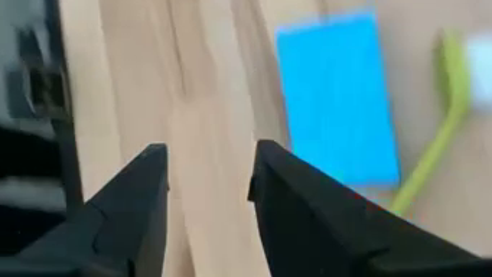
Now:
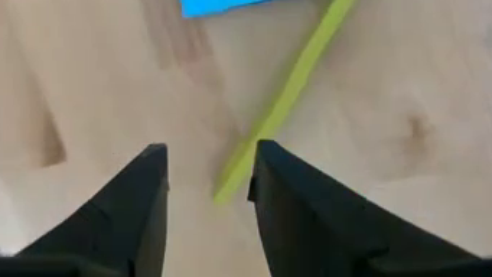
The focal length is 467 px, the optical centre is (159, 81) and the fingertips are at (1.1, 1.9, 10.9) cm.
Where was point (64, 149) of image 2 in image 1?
[194, 270]
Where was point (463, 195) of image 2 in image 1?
out of view
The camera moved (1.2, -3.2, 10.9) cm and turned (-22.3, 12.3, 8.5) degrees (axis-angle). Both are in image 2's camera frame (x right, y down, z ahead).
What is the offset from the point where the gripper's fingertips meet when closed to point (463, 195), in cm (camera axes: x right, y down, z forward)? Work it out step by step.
Same point in image 1: out of view, so can't triangulate
Estimated depth ≈ 19.0 cm
Right of the camera = (x - centre x) × depth / focal length = (463 - 159) × 19.0 / 467 = 12.4 cm
Down from the camera = (y - centre y) × depth / focal length = (195 - 81) × 19.0 / 467 = 4.6 cm
From the fingertips = (right, down, depth) - fingertips = (12.4, 4.6, 19.0) - (1.1, 1.9, 10.9) = (11.3, 2.7, 8.1) cm
Between the fingers? no
